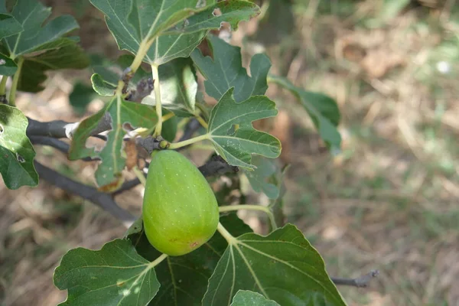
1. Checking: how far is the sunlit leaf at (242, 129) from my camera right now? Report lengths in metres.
0.452 m
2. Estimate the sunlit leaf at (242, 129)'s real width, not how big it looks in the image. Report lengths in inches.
1.9 in
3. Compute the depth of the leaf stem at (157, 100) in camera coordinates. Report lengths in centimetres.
45.5 cm
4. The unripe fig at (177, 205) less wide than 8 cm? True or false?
true
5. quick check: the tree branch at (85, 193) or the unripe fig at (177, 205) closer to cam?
the unripe fig
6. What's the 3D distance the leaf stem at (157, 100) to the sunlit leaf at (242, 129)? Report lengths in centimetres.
5.3 cm
